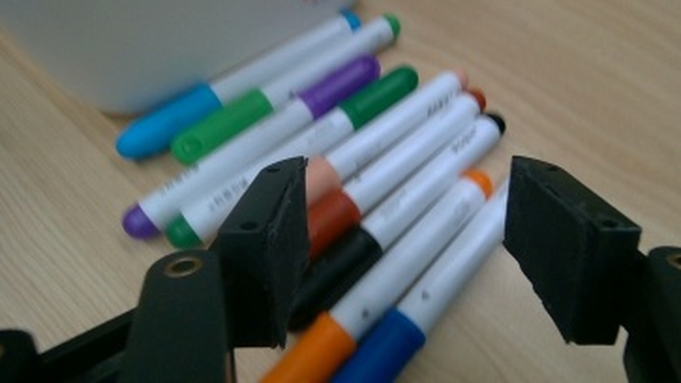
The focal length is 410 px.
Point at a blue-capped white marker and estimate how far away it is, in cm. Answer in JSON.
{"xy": [149, 134], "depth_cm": 17.5}
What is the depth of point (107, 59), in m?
0.153
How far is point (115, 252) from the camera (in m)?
0.163
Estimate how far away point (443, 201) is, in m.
0.171
